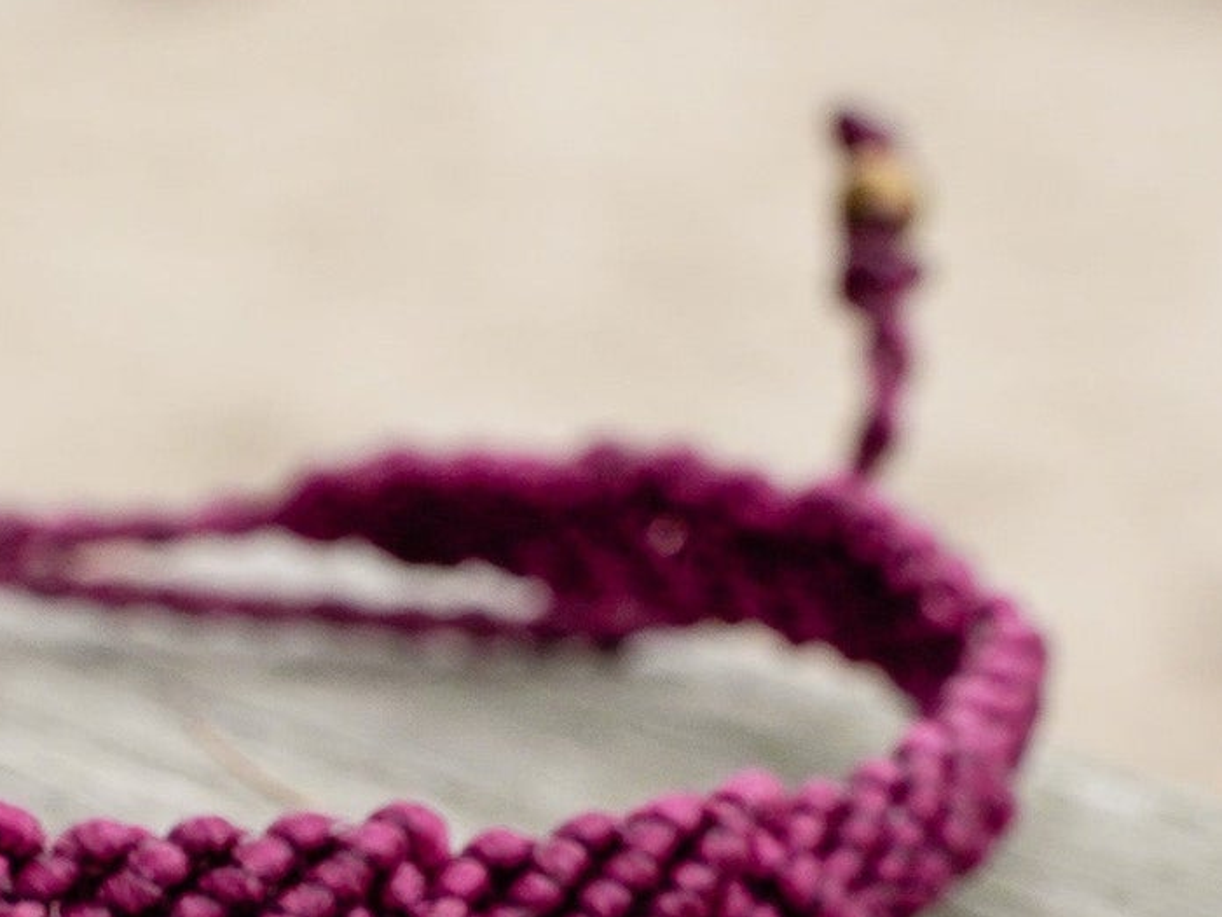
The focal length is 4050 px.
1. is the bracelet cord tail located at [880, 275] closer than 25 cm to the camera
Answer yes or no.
yes
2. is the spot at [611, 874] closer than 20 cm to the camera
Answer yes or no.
yes
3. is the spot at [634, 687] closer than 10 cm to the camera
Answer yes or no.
no
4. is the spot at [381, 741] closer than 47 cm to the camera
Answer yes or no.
yes
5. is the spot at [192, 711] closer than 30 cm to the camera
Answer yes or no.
yes
